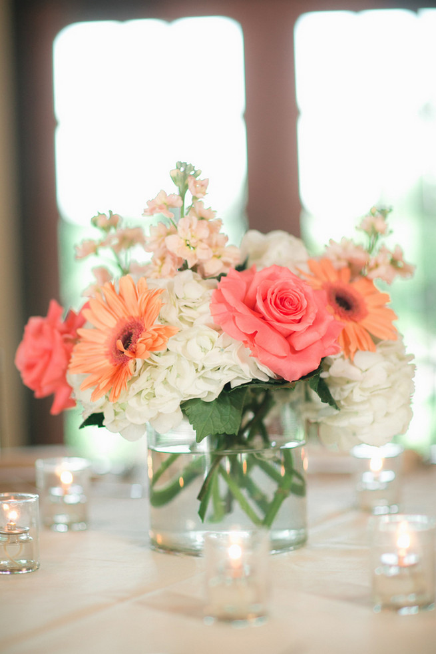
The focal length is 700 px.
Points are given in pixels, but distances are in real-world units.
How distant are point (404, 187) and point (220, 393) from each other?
2.52m

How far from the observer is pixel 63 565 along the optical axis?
81cm

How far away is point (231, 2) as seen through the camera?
9.70ft

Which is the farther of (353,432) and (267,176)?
(267,176)

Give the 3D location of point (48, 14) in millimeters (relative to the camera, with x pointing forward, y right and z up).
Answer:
(2990, -719, 1329)

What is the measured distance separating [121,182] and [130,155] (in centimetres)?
12

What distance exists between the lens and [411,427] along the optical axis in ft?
10.1

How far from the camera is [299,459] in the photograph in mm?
852

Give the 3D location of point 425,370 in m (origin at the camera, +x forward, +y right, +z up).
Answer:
(3.04, 0.90, -0.19)

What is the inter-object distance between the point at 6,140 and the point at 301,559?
8.45ft

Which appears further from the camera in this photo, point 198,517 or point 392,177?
point 392,177

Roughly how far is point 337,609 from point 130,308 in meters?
0.36

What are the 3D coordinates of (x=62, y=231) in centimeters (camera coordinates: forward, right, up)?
(304, -67, 41)

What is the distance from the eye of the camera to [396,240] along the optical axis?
3.04 m

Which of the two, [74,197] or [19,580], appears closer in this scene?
[19,580]

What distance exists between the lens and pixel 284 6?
9.70 ft

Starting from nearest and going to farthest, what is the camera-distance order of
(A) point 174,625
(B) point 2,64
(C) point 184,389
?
(A) point 174,625 < (C) point 184,389 < (B) point 2,64

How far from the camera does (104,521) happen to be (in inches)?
41.9

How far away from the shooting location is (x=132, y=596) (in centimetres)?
68

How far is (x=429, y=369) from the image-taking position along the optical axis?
301cm

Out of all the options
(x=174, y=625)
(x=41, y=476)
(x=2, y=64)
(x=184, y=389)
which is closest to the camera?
(x=174, y=625)

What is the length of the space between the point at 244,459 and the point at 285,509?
0.27ft

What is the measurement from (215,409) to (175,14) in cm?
265
